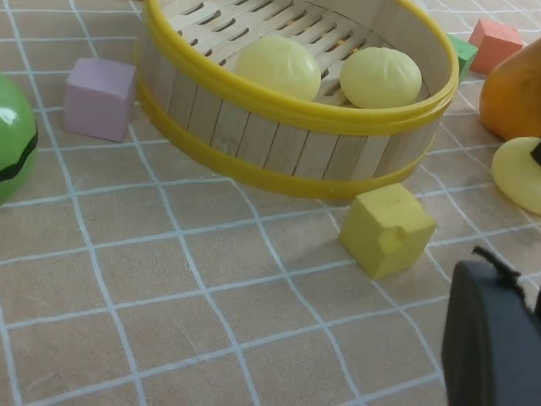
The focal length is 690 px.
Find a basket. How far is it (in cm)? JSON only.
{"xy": [324, 150], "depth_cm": 40.8}
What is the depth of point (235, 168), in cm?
42.2
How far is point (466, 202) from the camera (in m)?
0.47
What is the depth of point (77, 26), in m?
0.52
